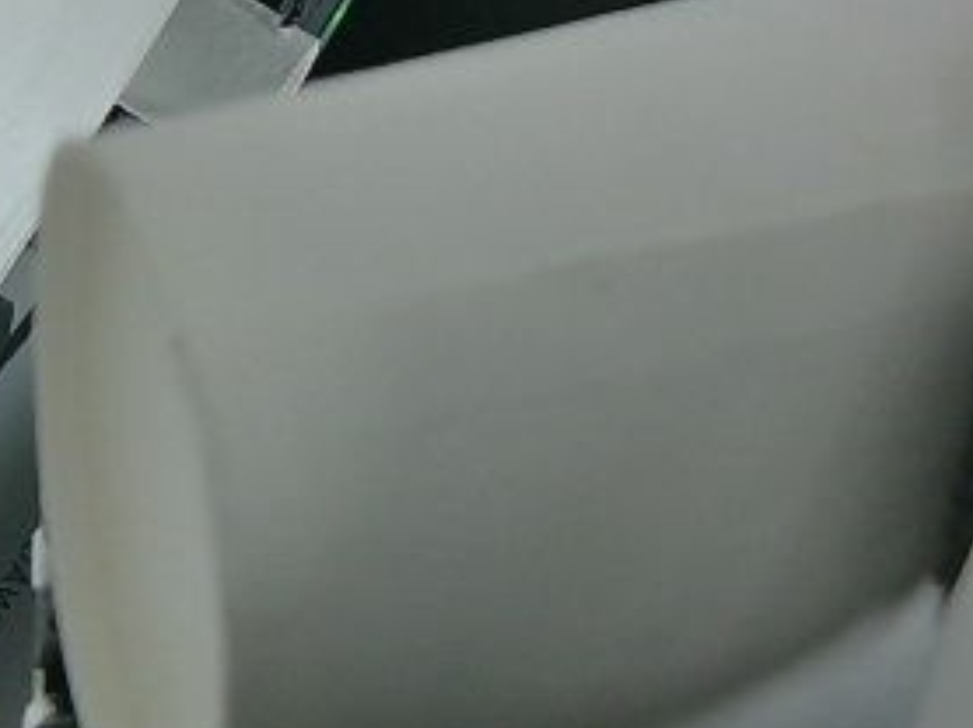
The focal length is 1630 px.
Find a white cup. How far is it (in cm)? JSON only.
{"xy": [544, 379], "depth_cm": 10.5}
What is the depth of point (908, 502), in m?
0.112
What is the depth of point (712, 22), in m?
0.117
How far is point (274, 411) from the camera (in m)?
0.104
